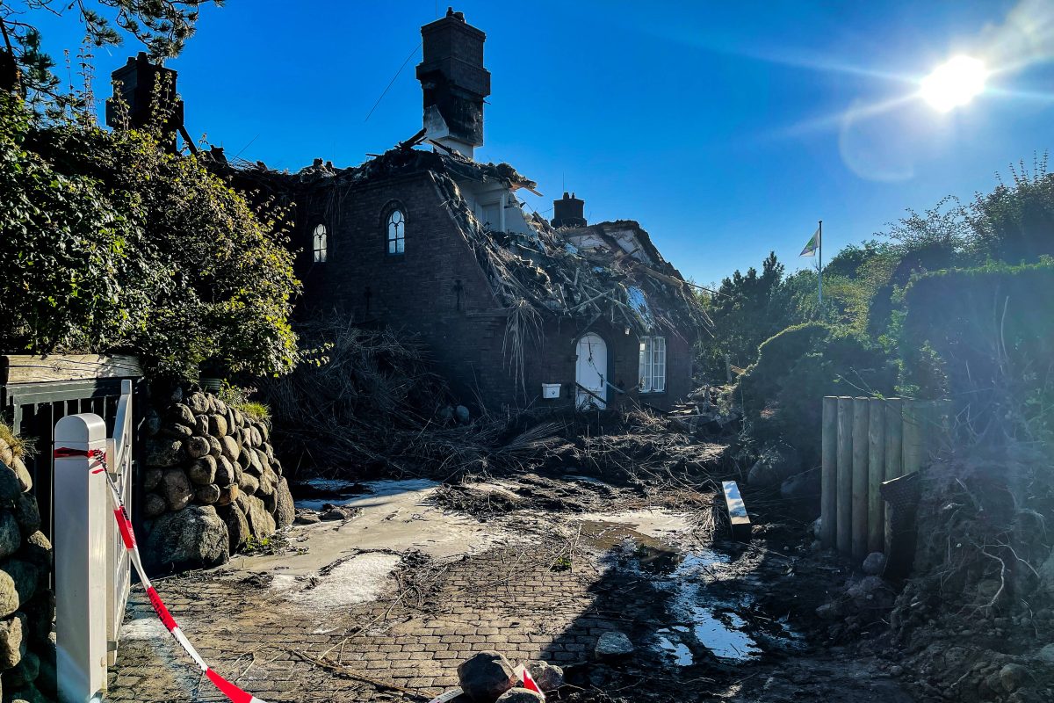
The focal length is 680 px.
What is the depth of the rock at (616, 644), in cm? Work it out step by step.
Edge pixels: (593, 649), (634, 647)
Real size ≈ 28.7 cm
Size in the image = √((634 − 593)² + (649 − 647)²) = 41 px
Depth = focal length × real size ÷ size in the image = 680 × 28.7 ÷ 41 = 476.0 cm
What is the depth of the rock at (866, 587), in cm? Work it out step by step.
Edge pixels: (854, 598), (877, 576)
Real size ≈ 26.6 cm
Size in the image = √((877 − 854)² + (598 − 576)²) = 32 px
Depth = focal length × real size ÷ size in the image = 680 × 26.6 ÷ 32 = 565.2 cm
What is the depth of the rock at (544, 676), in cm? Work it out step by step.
Edge pixels: (527, 669), (562, 669)
Real size ≈ 21.9 cm
Size in the image = 562 − 527 = 35 px
Depth = focal length × real size ÷ size in the image = 680 × 21.9 ÷ 35 = 425.5 cm
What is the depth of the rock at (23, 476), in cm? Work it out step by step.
Edge pixels: (14, 456), (29, 491)
Real size ≈ 20.2 cm
Size in the image = √((29 − 14)² + (491 − 456)²) = 38 px
Depth = focal length × real size ÷ size in the image = 680 × 20.2 ÷ 38 = 361.5 cm
